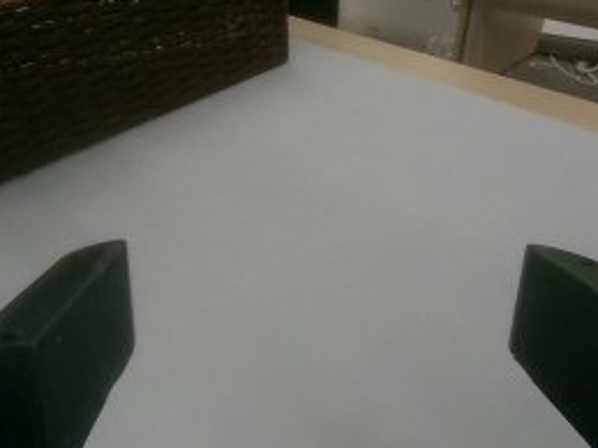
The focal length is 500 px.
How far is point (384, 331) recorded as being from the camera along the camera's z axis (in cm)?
25.5

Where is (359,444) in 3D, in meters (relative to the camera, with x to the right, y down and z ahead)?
(0.025, 0.093, 0.209)

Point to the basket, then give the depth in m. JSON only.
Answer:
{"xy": [75, 70], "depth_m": 0.374}

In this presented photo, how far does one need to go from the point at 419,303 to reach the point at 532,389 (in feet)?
0.217

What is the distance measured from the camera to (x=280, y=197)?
0.347 metres

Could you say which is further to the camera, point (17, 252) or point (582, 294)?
point (17, 252)

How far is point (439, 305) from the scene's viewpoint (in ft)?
0.877

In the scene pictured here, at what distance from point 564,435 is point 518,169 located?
0.204m

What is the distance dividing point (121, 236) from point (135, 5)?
19.1 cm

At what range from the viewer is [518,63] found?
2088 mm

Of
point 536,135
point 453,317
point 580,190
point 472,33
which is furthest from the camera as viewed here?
point 472,33

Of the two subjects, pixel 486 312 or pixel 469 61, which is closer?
pixel 486 312

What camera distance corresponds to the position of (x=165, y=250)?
1.008 ft

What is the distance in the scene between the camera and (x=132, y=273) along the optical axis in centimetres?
29.3

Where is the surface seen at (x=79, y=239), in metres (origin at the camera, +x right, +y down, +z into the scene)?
(-0.142, 0.010, 0.318)

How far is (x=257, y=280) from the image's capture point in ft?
0.936

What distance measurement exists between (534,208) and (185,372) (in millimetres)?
238

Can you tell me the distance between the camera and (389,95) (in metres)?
0.463
